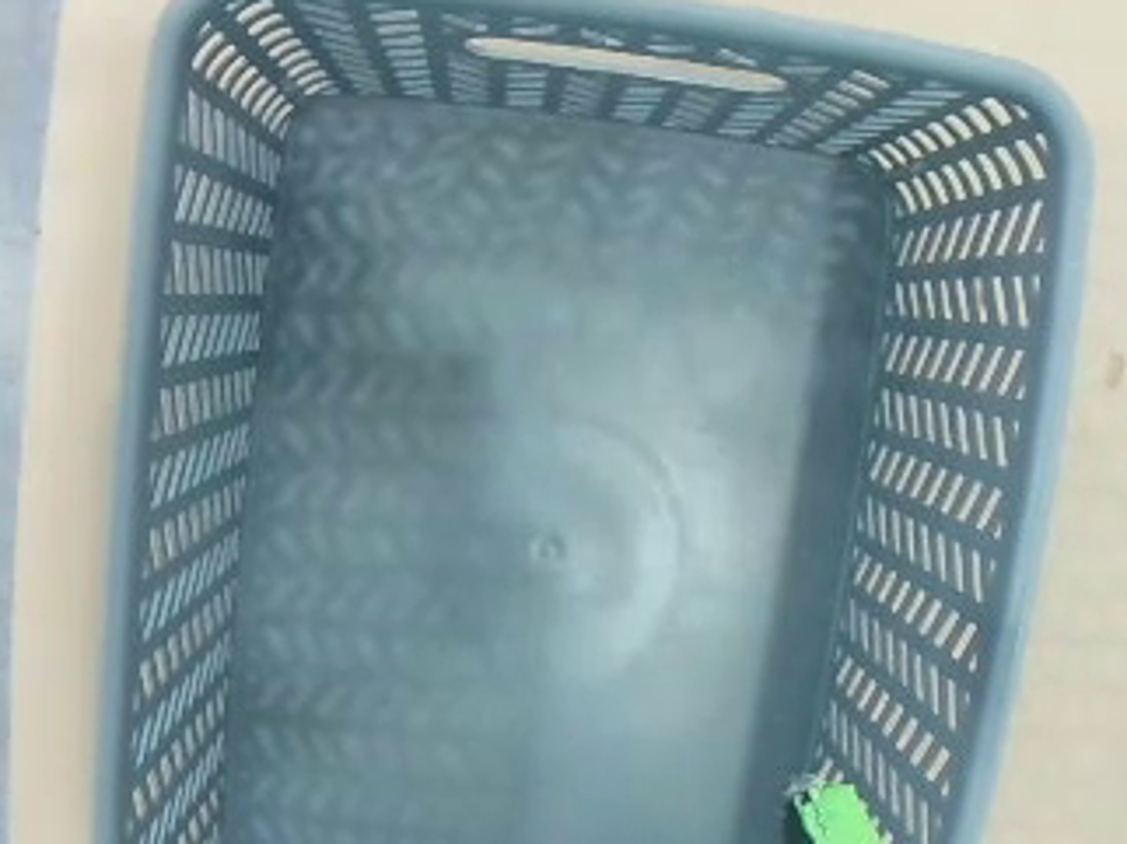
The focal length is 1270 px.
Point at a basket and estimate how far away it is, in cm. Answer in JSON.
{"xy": [600, 344], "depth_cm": 40.1}
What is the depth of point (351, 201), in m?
0.397
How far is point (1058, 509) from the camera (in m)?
0.409
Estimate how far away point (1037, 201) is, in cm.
28.8
